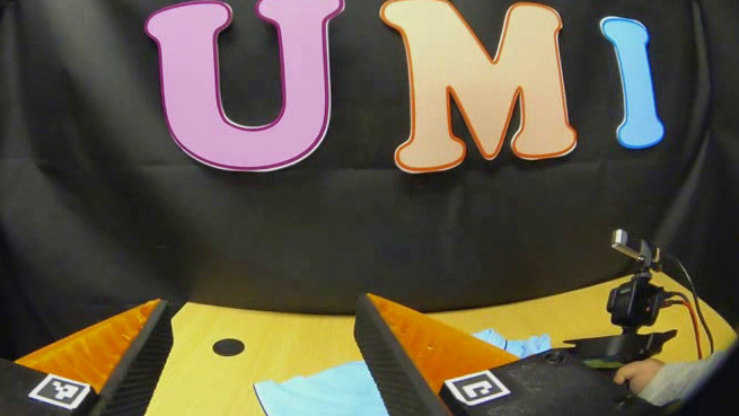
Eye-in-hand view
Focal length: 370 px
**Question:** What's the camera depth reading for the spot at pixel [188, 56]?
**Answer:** 44.7cm

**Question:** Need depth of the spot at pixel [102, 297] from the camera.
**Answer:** 55.9cm

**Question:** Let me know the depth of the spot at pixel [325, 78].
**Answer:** 48.3cm

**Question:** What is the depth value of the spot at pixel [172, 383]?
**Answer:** 42.1cm

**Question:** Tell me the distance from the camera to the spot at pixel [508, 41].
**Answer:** 49.1cm

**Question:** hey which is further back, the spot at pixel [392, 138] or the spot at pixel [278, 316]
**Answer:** the spot at pixel [278, 316]

